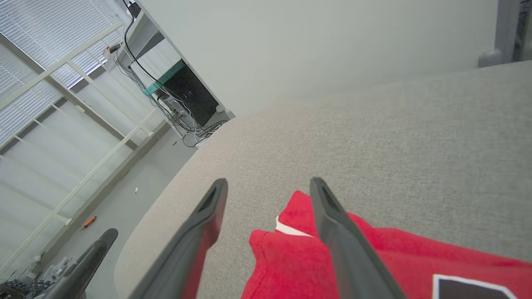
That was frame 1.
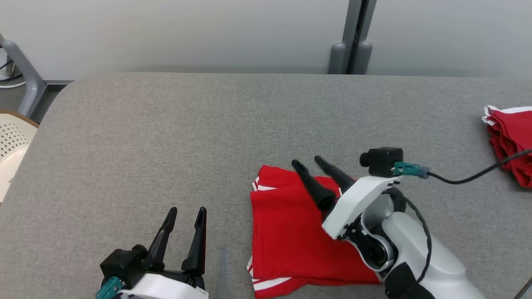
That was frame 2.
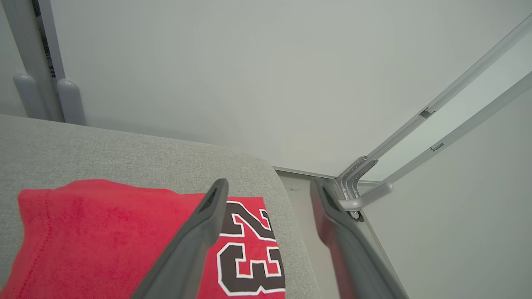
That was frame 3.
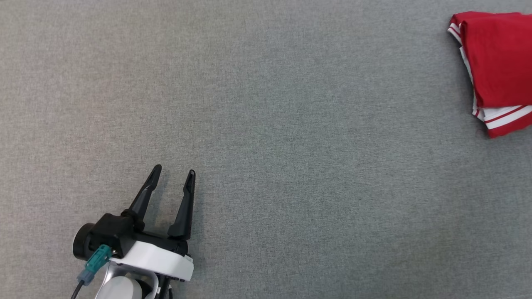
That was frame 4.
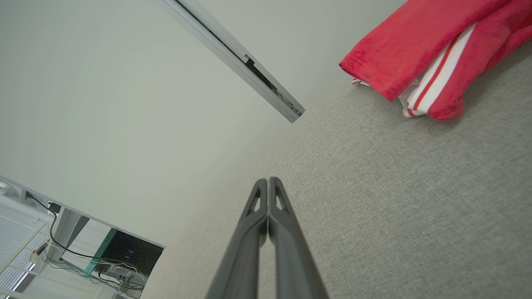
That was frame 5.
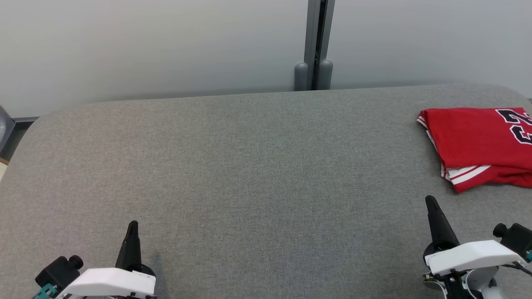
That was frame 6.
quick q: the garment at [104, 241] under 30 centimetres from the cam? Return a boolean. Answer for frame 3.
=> true
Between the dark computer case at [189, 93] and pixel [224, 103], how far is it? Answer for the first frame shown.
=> 52.6 centimetres
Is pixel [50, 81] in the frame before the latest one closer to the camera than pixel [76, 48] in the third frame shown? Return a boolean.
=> false
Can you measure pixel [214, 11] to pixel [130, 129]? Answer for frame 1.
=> 218.7 centimetres
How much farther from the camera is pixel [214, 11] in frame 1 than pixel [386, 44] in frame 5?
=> 41.8 centimetres
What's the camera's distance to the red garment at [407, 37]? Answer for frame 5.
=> 19.4 centimetres
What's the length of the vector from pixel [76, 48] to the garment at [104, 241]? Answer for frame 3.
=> 42.6 centimetres
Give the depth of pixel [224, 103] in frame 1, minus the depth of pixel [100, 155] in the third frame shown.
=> 73.0 centimetres
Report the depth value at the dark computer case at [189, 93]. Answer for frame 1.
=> 136.0 centimetres
